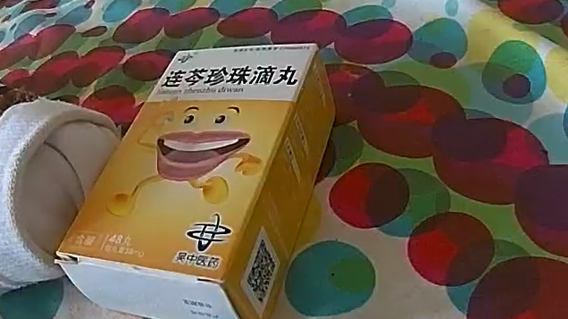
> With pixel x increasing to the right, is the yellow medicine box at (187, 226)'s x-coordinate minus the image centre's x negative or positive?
negative
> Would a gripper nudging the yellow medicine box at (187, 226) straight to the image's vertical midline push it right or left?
right
